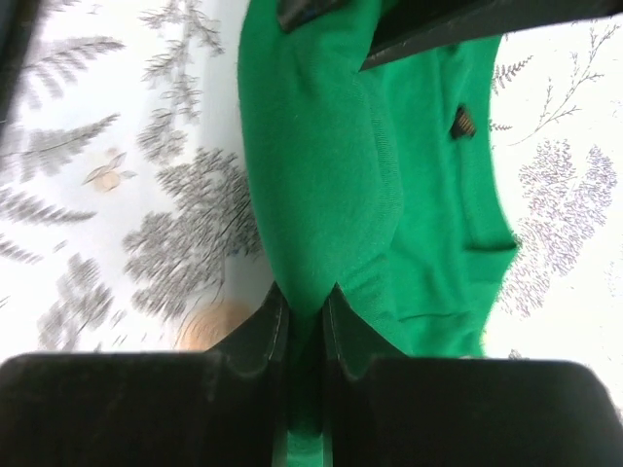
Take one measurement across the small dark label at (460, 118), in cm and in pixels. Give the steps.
Actual span ≈ 1.6 cm
Opposite edges: (459, 106), (463, 136)
Span in pixels = √((463 - 459)² + (136 - 106)²) = 30 px
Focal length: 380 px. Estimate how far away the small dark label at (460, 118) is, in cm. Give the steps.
Distance = focal length × actual span / span in pixels = 380 × 1.6 / 30 = 20.3 cm
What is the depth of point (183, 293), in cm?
17.9
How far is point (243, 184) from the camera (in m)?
0.181
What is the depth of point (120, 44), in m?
0.155
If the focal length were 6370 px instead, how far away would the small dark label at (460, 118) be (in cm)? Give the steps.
Distance = focal length × actual span / span in pixels = 6370 × 1.6 / 30 = 339.7 cm
